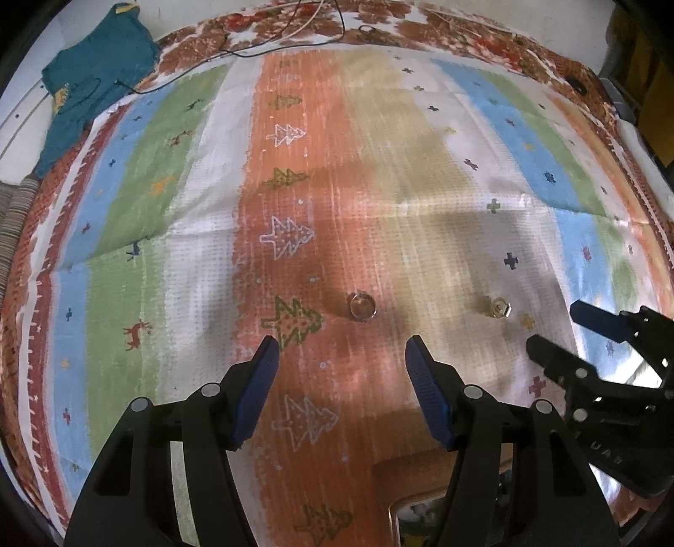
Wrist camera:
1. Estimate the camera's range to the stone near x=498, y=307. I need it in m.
0.181 metres.
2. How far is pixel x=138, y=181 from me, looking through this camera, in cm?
21.9 centimetres.
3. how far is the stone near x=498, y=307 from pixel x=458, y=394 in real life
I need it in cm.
13.8 centimetres.
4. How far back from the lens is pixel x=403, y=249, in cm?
19.8 centimetres.
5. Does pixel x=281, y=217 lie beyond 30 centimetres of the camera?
Nope.
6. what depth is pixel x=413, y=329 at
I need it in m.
0.176 metres.
